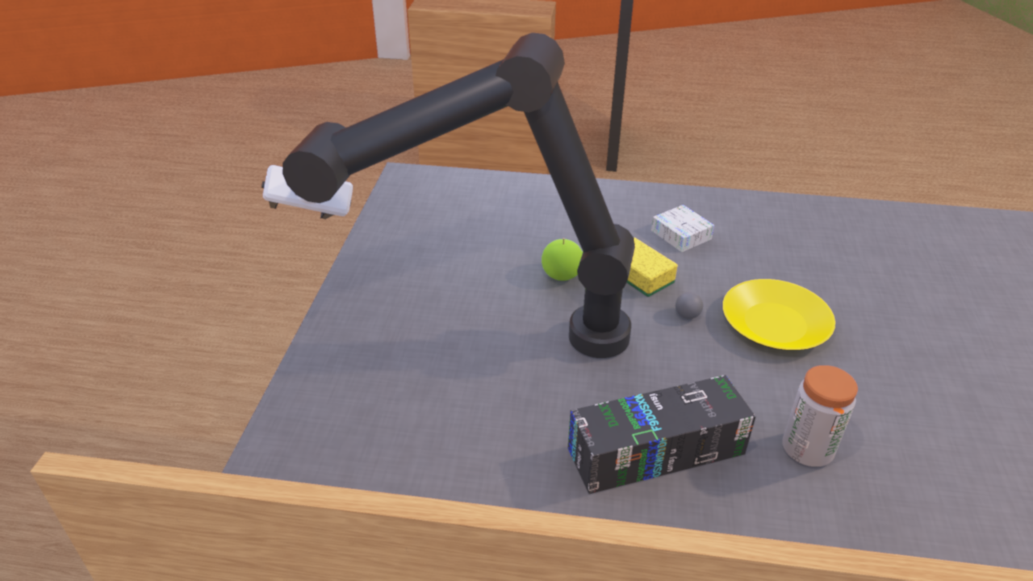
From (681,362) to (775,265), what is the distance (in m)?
0.291

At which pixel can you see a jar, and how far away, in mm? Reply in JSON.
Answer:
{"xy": [820, 415], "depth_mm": 896}

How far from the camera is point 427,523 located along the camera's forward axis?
60.0cm

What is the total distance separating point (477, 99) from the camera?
0.883 m

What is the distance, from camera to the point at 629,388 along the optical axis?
3.455 feet

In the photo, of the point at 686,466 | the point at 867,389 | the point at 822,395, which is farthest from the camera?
the point at 867,389

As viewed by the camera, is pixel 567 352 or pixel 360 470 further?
pixel 567 352

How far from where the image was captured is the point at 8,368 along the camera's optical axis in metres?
2.277

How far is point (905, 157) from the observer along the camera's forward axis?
3.273 meters

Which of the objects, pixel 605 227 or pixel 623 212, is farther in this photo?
pixel 623 212

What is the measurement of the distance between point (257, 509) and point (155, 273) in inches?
88.57

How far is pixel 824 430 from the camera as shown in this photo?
907mm

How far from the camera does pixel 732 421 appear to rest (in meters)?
0.917

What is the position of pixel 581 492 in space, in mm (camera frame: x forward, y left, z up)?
(922, -75, -234)

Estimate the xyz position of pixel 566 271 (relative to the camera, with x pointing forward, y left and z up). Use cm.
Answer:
(119.8, -7.5, 2.9)

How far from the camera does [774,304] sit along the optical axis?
1185mm

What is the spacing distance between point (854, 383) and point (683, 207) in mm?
518

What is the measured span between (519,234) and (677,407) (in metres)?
0.495
